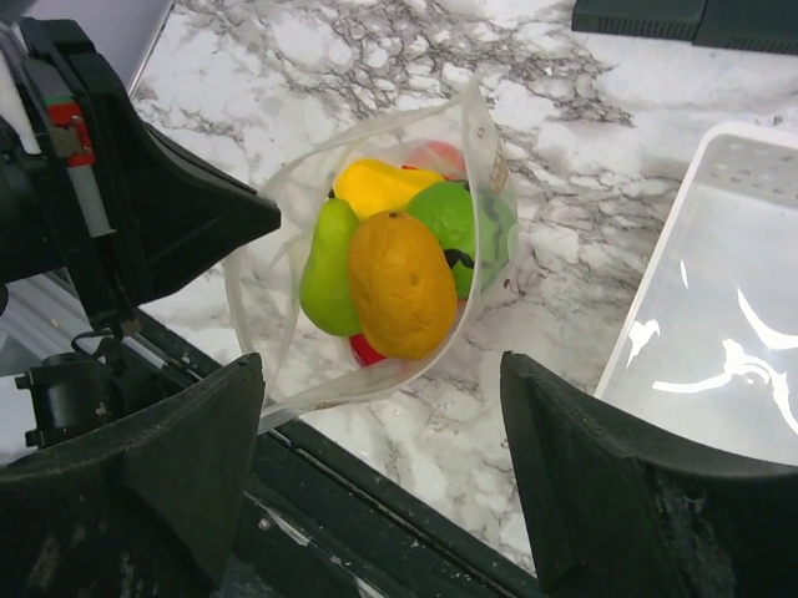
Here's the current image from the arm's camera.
**Question:** How far is the bag near column 469, row 140 displaced sideways from the gripper fingers? Roughly is fine.
**Answer:** 38 mm right.

**Question:** what's the forward distance to the bag near column 469, row 140 from the fingertips along the tool axis
Roughly is fine.
**Answer:** 129 mm.

